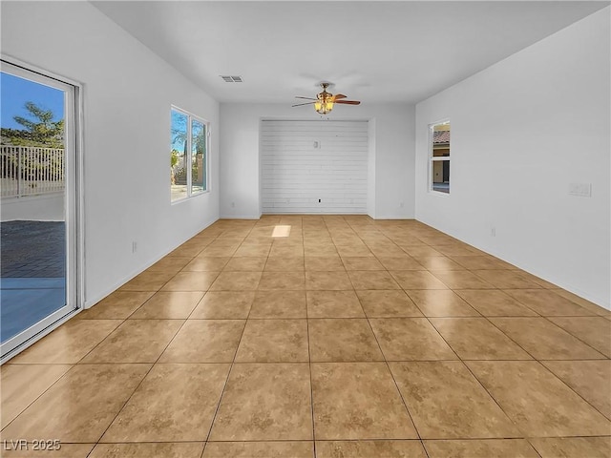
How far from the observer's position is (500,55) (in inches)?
193

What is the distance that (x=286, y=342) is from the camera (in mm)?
2777

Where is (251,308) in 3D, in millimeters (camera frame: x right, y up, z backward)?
(-471, -697, -3436)

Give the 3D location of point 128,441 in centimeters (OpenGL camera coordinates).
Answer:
(-79, -95, -175)

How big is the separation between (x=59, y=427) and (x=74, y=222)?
6.30ft

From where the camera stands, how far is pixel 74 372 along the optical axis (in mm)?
2342

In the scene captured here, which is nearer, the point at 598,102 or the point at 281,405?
the point at 281,405

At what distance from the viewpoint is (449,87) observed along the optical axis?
687 cm

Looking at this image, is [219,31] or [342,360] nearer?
[342,360]

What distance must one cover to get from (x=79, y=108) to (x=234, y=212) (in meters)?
5.78

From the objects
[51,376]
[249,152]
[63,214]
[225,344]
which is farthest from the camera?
[249,152]

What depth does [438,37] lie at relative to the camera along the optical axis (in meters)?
4.29

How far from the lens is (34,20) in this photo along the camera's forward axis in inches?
105

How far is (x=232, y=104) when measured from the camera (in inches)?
345

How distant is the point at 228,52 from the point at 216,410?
427 cm

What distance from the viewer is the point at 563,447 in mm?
1718

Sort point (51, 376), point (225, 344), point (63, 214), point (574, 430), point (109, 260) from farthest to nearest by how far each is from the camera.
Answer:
point (109, 260)
point (63, 214)
point (225, 344)
point (51, 376)
point (574, 430)

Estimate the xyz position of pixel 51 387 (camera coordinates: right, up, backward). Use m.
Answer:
(-1.41, -0.88, -2.17)

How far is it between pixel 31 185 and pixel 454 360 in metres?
3.14

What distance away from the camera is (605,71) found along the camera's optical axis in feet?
11.3

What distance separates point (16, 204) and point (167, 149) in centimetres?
298

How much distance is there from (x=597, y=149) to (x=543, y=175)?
78 centimetres
